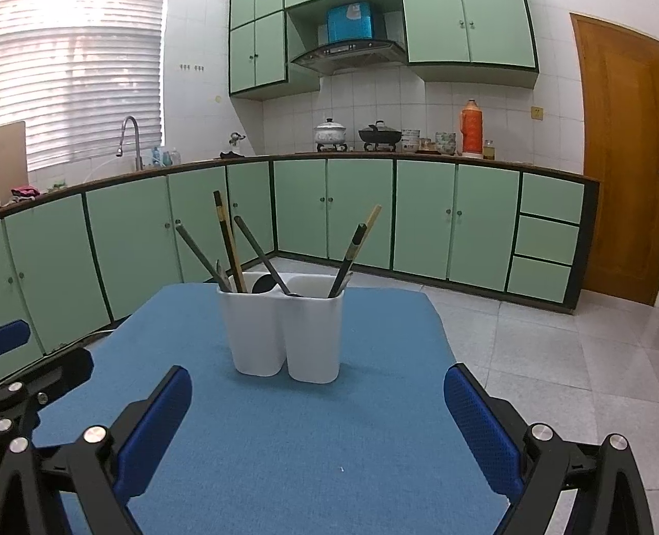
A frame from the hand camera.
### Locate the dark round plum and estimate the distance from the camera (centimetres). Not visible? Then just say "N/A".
N/A

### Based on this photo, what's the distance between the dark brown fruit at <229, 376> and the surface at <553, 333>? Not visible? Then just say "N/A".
N/A

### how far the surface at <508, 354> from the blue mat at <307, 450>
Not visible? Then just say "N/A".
125 centimeters

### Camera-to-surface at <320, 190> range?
208 centimeters

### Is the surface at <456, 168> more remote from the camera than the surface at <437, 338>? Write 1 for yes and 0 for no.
1

